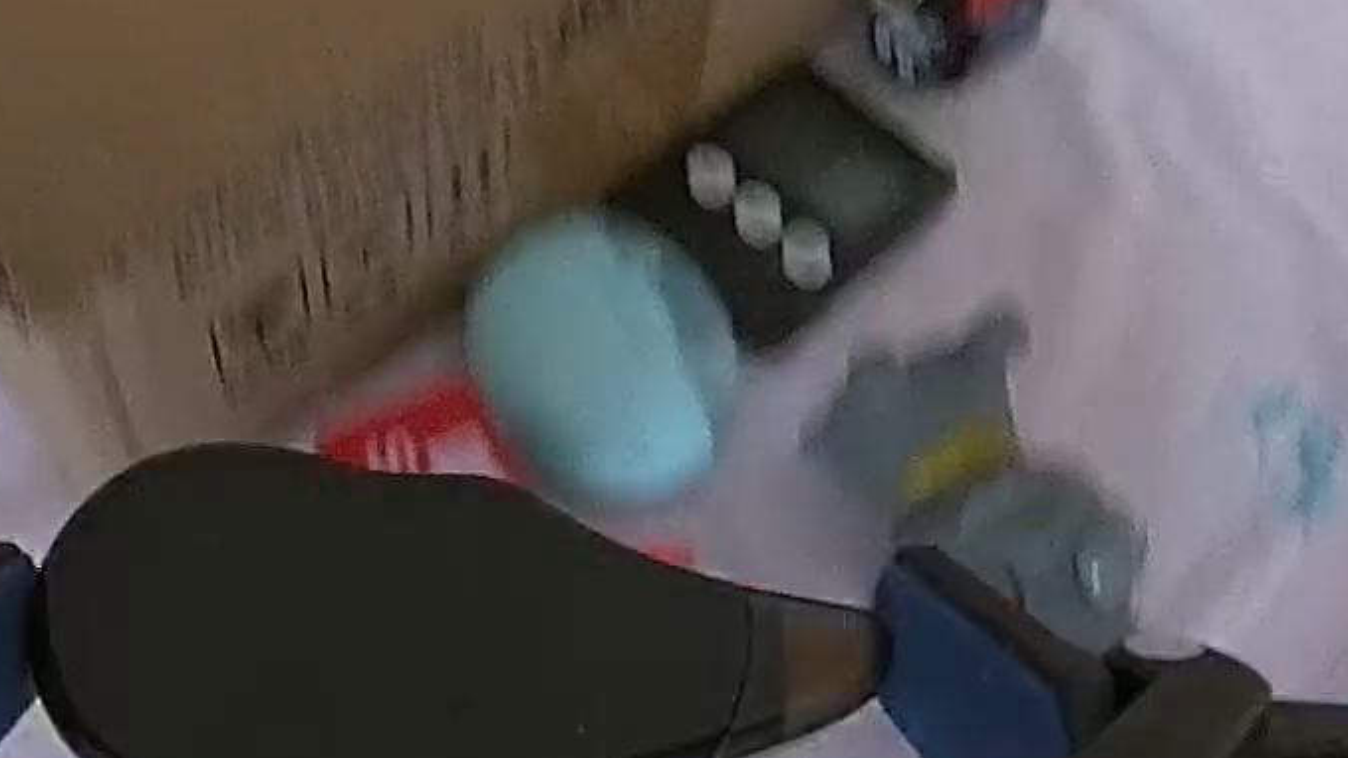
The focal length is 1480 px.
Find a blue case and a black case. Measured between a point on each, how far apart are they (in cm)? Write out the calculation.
Blue case: pixel (594, 364), depth ≈ 27.8 cm
Black case: pixel (402, 661), depth ≈ 13.2 cm
Gap across the image ≈ 3.3 cm
Depth gap = 27.8 − 13.2 = 14.6 cm
Straight-line distance = √(gap across the image² + depth gap²) = √(3.3² + 14.6²) = 15.0 cm
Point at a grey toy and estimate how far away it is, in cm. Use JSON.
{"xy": [997, 493], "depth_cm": 24.2}
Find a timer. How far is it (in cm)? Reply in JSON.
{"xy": [789, 185], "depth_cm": 32.0}
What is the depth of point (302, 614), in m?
0.14
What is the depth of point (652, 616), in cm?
13.4
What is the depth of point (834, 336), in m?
0.30
